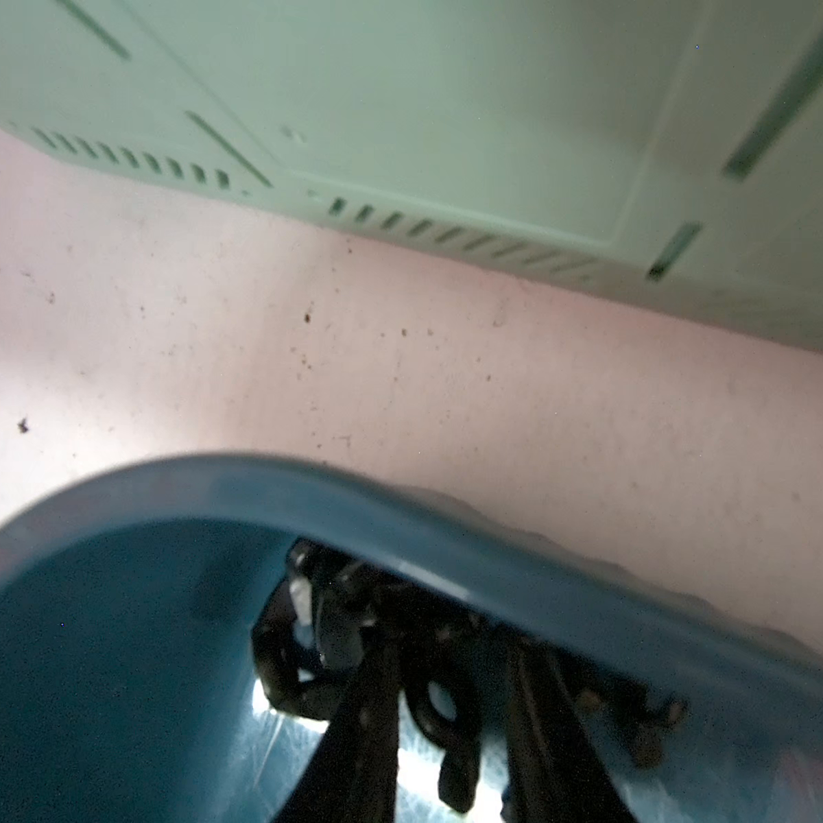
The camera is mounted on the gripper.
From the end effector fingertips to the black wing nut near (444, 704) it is 1.4 cm.
